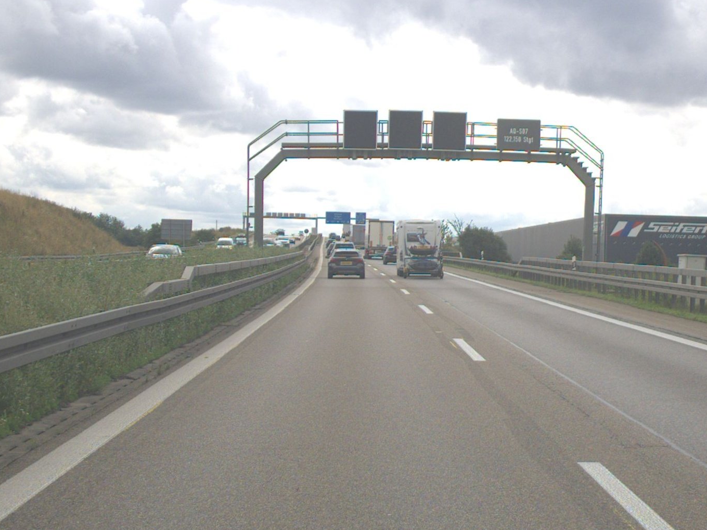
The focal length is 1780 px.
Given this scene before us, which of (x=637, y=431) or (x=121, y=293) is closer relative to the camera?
(x=637, y=431)

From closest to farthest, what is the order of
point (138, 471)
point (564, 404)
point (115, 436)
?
1. point (138, 471)
2. point (115, 436)
3. point (564, 404)

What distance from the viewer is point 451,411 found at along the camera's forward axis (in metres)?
17.2

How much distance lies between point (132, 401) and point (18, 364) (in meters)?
3.80

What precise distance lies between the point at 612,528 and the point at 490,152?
64.0 meters

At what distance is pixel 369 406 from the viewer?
57.5 ft

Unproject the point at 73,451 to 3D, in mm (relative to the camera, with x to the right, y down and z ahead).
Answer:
(-2126, 1405, 13561)

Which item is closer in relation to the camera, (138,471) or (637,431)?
(138,471)

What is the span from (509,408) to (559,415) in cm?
89

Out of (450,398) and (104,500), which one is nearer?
(104,500)

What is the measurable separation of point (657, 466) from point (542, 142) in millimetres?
61004

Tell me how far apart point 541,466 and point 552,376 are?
9138mm

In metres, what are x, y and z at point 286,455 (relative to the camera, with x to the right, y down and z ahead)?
(-0.50, 1.42, 13.43)

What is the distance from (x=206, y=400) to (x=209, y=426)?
280 cm

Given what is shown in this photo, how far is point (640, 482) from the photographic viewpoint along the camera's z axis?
39.5 feet

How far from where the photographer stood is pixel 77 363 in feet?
56.7

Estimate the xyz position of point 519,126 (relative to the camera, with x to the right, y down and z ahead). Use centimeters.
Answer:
(684, -569, 7321)

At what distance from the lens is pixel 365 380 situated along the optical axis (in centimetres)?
2098

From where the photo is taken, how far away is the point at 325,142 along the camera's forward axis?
7321 centimetres

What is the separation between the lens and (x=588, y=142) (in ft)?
239

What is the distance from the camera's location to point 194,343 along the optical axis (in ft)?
90.5

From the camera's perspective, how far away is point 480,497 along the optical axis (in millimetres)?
11262

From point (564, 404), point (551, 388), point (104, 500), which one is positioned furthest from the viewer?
point (551, 388)
